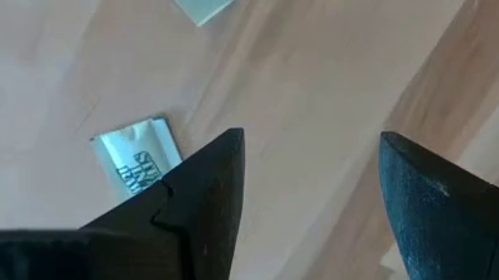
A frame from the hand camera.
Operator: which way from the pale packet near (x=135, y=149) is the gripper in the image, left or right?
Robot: Right
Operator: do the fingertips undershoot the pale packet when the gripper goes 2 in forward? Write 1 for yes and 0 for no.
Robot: 1
